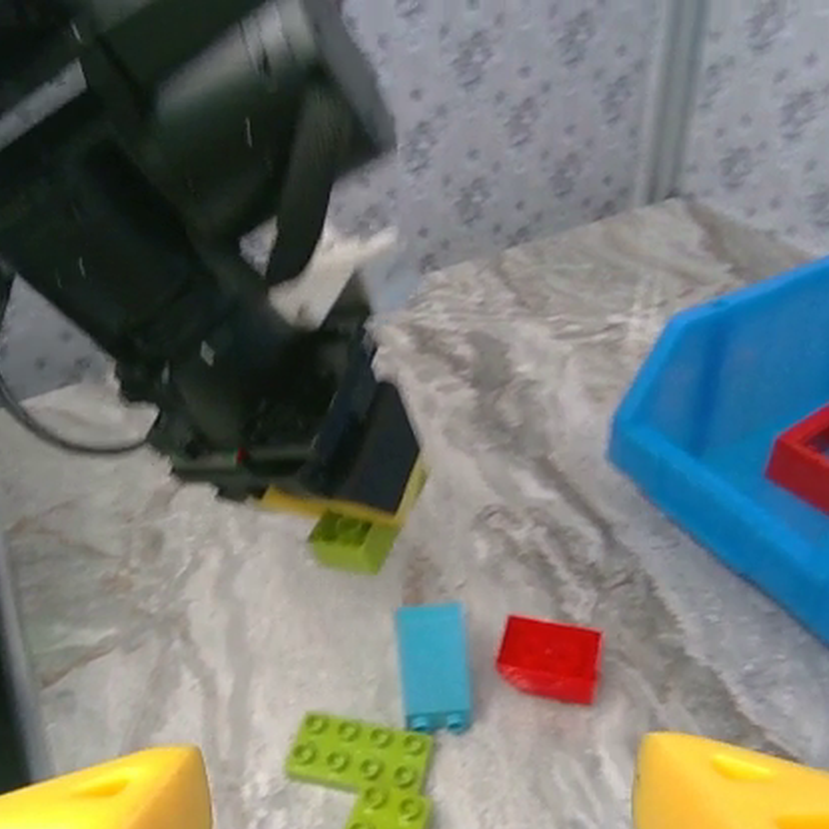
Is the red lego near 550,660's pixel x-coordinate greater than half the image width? yes
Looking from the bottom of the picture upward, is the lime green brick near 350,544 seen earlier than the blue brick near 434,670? no
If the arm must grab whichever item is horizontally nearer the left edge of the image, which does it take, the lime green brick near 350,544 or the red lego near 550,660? the lime green brick
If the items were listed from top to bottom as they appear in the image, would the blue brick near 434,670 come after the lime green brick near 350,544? yes
